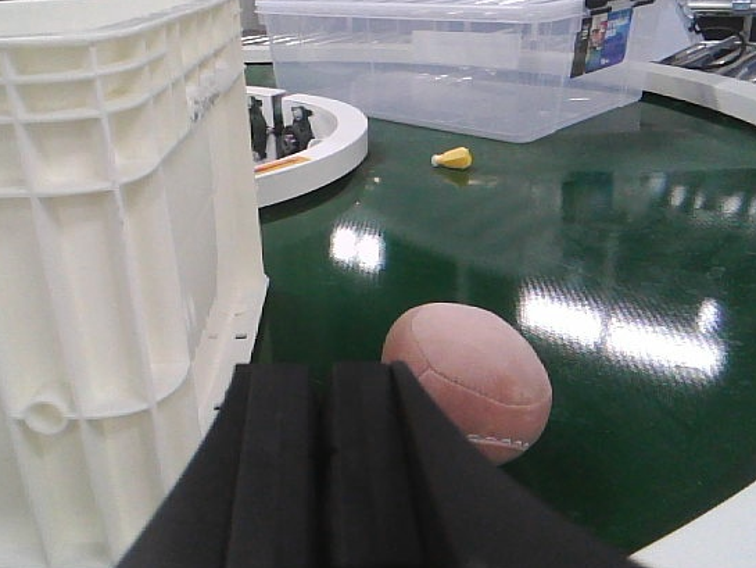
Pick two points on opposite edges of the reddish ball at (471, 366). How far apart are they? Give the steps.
Real span ~ 8.3 cm
Edge pixels: (409, 310), (543, 431)
Span in pixels = sqrt((543 - 409)**2 + (431 - 310)**2) = 181 px
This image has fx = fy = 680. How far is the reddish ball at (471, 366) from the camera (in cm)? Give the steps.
Distance = focal length * real span / span in pixels = 680 * 8.3 / 181 = 31.2 cm
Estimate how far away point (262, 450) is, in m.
0.089
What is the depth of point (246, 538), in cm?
7.4
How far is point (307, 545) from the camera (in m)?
0.073
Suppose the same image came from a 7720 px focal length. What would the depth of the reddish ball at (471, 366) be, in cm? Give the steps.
Distance = focal length * real span / span in pixels = 7720 * 8.3 / 181 = 354.0 cm
